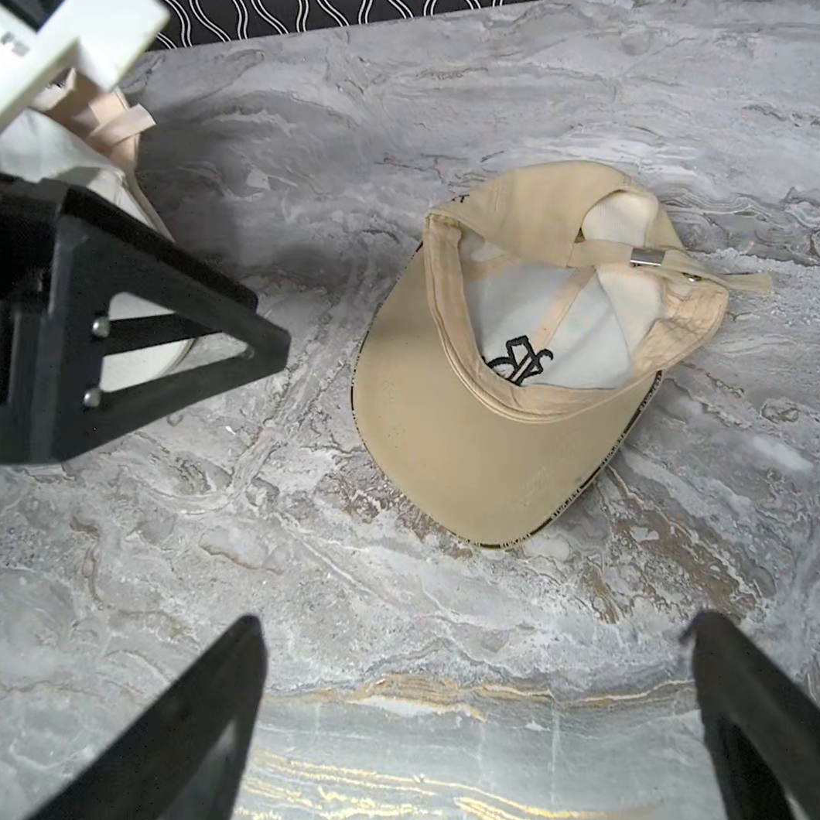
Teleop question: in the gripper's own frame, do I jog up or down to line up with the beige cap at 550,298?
down
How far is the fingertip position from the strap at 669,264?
roughly 11.7 in
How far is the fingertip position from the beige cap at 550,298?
roughly 12.3 in
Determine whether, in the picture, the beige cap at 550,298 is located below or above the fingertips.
above
